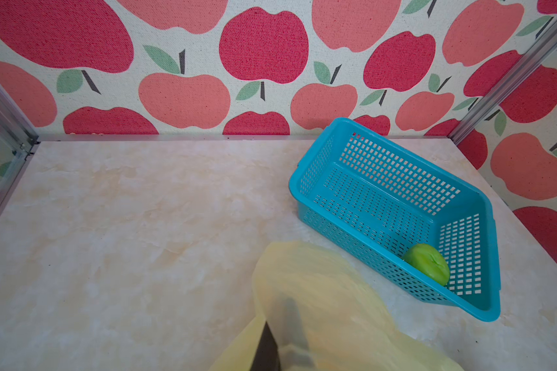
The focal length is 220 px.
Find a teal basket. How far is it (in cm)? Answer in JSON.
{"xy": [376, 199], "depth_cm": 52.2}
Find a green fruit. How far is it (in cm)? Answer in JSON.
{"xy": [422, 256], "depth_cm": 37.8}
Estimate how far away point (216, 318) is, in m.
0.33
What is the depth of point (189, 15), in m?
0.38
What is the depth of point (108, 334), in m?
0.30
